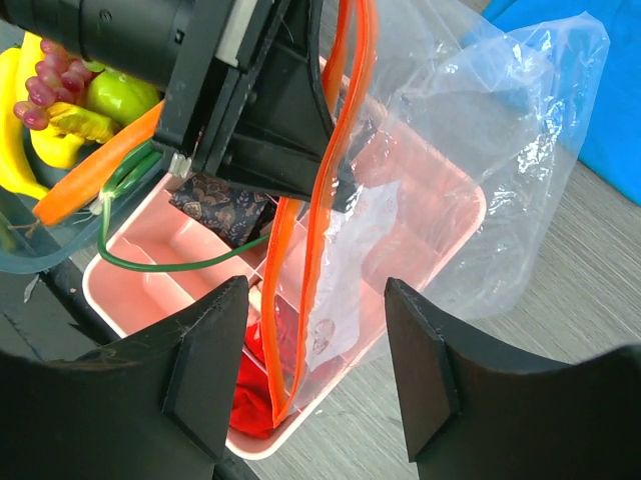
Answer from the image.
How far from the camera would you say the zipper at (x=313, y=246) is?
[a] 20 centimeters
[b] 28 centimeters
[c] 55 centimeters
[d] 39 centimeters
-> a
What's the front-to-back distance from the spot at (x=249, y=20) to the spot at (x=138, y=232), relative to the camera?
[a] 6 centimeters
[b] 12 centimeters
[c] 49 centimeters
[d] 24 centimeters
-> d
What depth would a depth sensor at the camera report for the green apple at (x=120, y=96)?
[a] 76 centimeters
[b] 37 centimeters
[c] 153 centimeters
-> b
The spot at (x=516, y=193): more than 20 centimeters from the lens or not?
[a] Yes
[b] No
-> a
